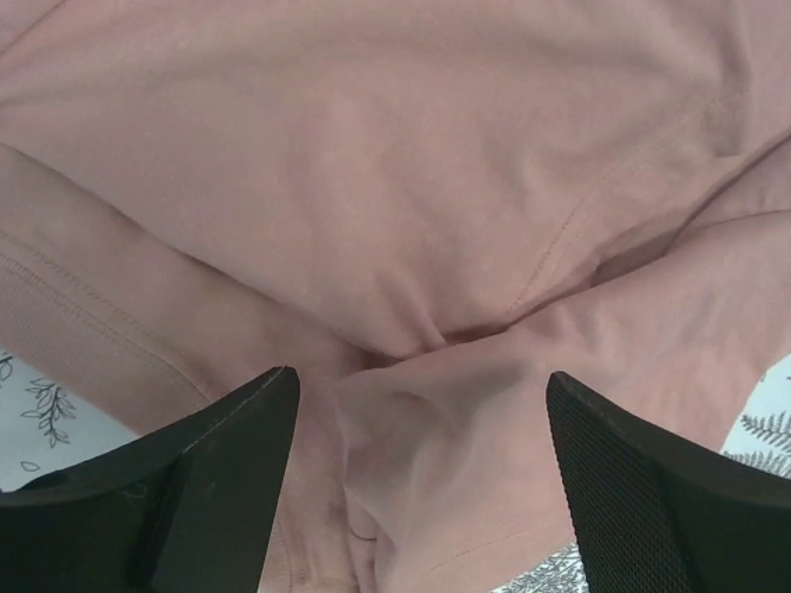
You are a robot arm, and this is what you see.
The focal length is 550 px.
Determine whether the gripper is lined up with the pink cloth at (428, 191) to a tolerance of 3.1cm. True or false?
Answer:
True
